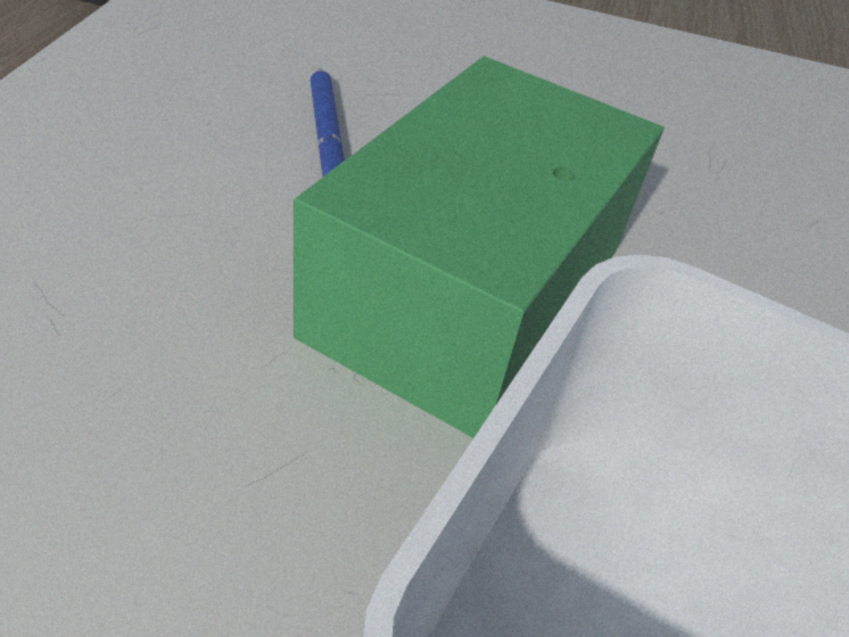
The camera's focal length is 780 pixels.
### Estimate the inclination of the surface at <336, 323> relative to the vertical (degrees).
0°

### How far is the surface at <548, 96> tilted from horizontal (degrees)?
0°

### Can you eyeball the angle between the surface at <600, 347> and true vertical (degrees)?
1°

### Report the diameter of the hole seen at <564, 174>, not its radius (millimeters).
7mm

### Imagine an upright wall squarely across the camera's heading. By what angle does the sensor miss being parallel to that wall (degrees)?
45°

